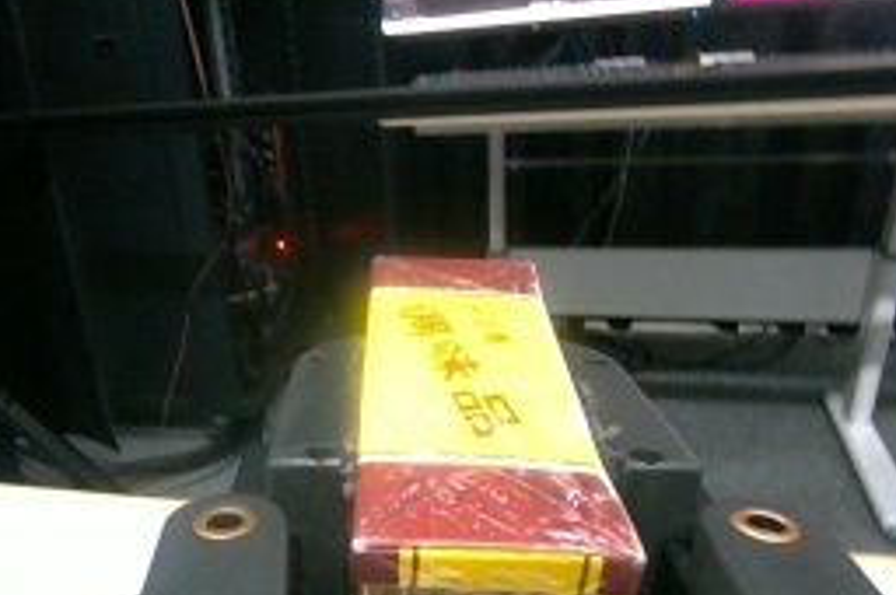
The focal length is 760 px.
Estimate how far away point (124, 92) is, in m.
1.446
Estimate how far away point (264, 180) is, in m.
1.986
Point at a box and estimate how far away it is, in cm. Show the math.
Position in the image: (484, 530)
Edges: (348, 523), (631, 523)
Size in the image = 631 - 348 = 283 px
Physical size ≈ 2.6 cm
Distance = focal length * physical size / size in the image = 760 * 2.6 / 283 = 7.0 cm
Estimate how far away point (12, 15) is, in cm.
118.5
